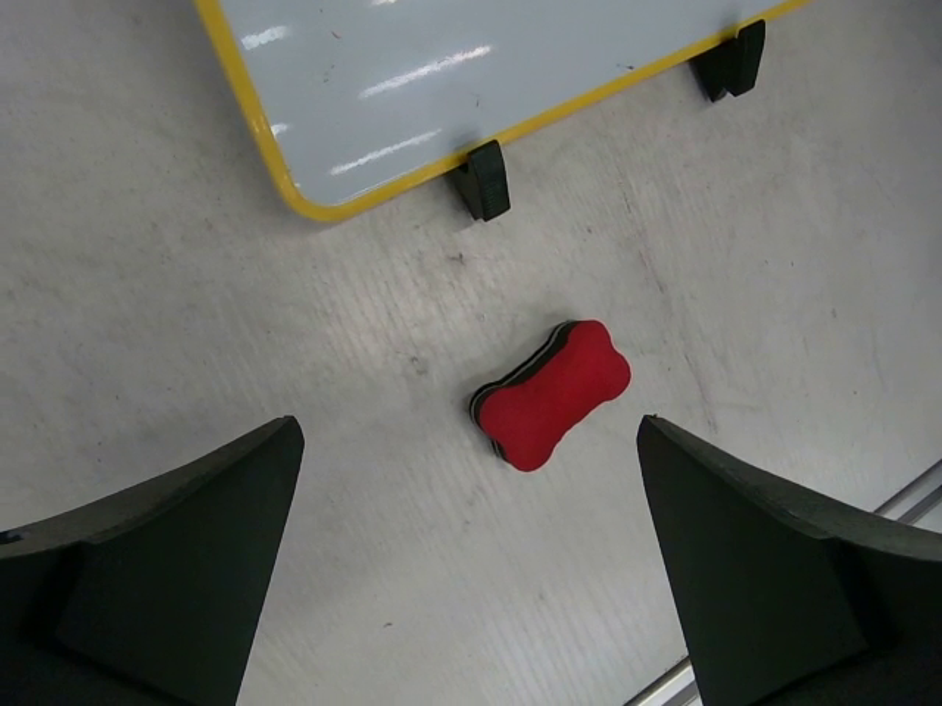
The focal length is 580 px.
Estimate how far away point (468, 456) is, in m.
0.258
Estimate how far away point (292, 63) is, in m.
0.171
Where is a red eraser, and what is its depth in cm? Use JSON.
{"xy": [554, 393], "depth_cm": 24.6}
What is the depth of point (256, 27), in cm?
16.1
